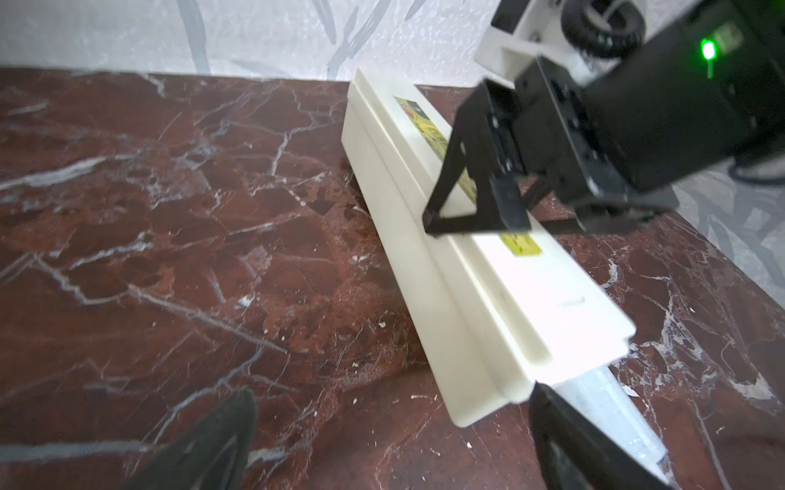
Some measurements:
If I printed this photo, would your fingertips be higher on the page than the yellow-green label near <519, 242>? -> no
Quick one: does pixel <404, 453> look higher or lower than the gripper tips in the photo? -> lower
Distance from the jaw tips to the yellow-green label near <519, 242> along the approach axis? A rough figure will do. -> 0.10 m
